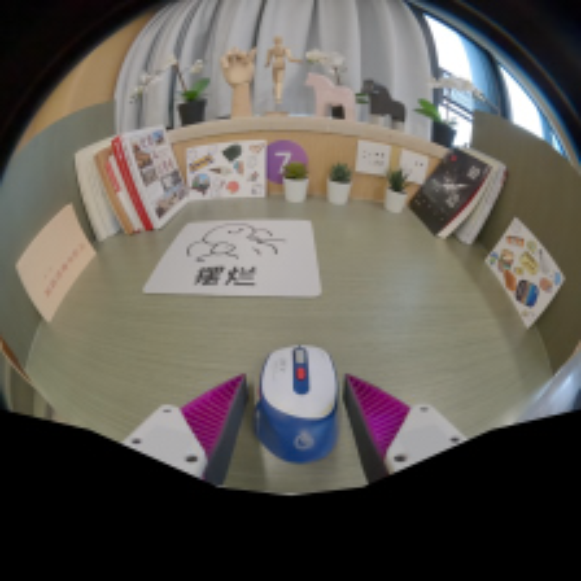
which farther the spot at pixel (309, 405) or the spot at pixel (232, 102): the spot at pixel (232, 102)
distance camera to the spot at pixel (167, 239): 389 millimeters
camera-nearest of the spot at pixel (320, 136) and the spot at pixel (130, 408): the spot at pixel (130, 408)
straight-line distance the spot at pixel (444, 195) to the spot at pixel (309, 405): 549 millimeters
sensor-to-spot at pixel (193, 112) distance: 421 millimeters
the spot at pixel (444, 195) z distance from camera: 422 millimeters
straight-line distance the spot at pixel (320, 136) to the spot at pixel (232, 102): 260 millimeters
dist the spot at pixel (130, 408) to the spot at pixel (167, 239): 324 millimeters
